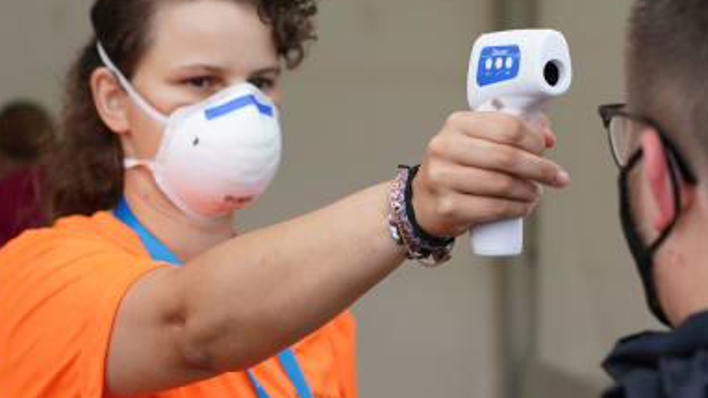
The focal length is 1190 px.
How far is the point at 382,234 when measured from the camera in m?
1.30

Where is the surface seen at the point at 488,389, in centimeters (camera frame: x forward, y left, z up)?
(575, -65, -93)

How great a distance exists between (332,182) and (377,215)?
4.41 meters

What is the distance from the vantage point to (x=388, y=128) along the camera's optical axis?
5.72m

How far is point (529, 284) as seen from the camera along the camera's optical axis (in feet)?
18.0

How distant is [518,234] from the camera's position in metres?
1.26

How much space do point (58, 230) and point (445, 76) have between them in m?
4.15

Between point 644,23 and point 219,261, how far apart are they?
56 cm

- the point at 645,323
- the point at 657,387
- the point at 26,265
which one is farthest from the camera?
the point at 645,323

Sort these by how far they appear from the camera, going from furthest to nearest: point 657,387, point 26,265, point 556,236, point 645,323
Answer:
point 556,236, point 645,323, point 26,265, point 657,387

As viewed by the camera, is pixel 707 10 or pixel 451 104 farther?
pixel 451 104

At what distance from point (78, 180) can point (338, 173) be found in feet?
12.4

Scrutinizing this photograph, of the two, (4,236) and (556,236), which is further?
(556,236)

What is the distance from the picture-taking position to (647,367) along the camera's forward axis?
3.48 ft

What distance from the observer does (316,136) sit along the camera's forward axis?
18.8 feet

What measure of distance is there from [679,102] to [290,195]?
15.3 feet

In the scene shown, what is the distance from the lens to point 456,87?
18.6 ft

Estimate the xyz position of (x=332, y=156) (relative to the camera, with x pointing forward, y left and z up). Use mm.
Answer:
(5732, 100, 203)

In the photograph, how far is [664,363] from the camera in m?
1.00

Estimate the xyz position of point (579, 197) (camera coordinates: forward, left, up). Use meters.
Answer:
(4.73, -0.90, 0.01)

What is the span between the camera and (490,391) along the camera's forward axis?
5.75 m

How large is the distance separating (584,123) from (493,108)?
10.9 feet

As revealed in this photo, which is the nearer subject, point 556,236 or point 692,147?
point 692,147
